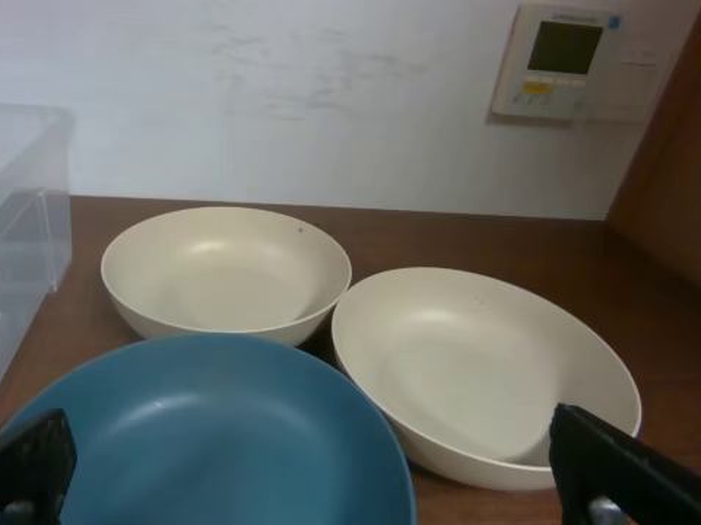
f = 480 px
Prompt: What depth does the camera see the spot at pixel [196, 363] at, in centimeters?
Response: 29.3

Prompt: Compared with the spot at pixel [517, 413], is the spot at pixel [295, 238] farther from the camera? Answer yes or no.
Response: Yes

Prompt: Find the distance between the spot at pixel [532, 89] and the camera. Report lengths in centimeters.
Response: 61.1

Prompt: Quick check: how far is the spot at pixel [532, 89] from the spot at pixel [196, 363], in centimeters?
Response: 53.2

Prompt: Give the depth of the spot at pixel [536, 363] relative to the camera. Report lengths in centimeters.
Response: 39.4

Prompt: Would the spot at pixel [114, 201] be more than 30 cm from the camera in this shot? Answer yes or no.
Response: Yes

Prompt: At what distance from the camera does the spot at pixel [546, 124] appear, in centimeters?
Response: 64.7

